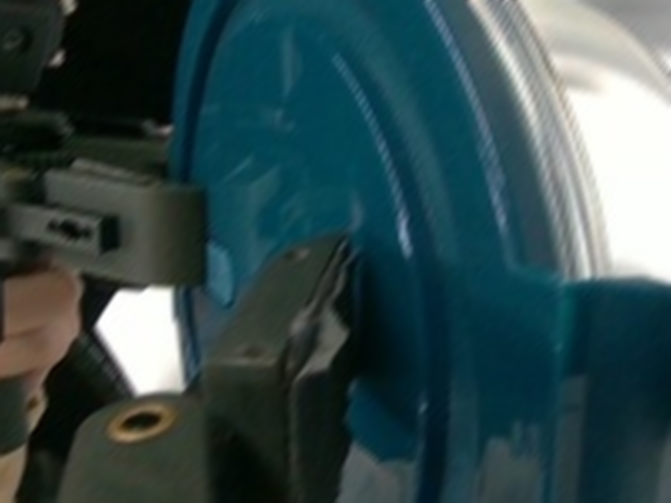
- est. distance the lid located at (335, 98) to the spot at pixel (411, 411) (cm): 5
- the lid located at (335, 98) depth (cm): 11
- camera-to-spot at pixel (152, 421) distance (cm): 7
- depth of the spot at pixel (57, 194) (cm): 19
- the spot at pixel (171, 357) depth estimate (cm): 42
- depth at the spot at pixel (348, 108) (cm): 10
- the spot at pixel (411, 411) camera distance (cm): 9
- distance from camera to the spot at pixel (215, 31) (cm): 17
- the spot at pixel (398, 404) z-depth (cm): 9
